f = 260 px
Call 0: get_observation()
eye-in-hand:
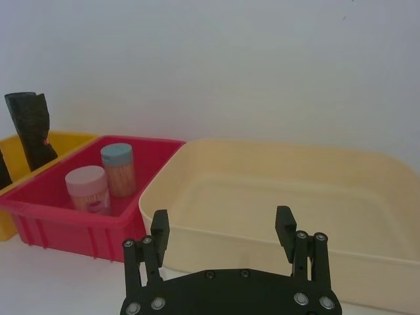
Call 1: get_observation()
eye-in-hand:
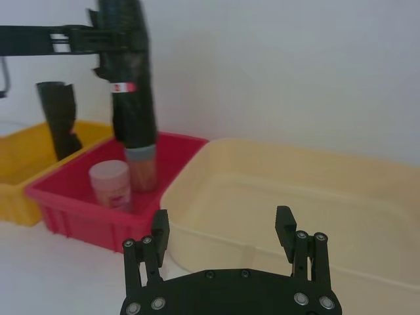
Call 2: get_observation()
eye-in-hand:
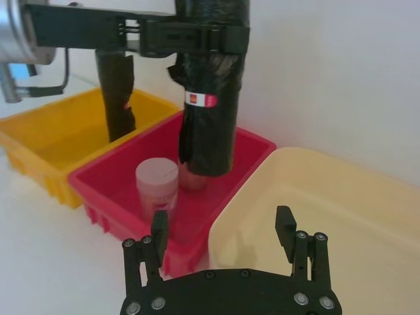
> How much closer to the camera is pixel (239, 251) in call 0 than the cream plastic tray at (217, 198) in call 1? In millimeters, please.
200
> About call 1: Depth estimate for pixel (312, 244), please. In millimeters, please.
145
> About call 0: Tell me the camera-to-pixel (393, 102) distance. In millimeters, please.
415
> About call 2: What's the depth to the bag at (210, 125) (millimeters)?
239
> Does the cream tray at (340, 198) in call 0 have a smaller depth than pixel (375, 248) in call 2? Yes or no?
No
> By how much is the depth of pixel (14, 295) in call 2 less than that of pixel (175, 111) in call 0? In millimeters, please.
266
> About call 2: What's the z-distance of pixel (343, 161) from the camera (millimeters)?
376
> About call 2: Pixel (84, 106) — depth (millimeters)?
487
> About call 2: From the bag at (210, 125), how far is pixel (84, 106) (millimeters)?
351
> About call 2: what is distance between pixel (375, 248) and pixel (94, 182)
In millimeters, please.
380
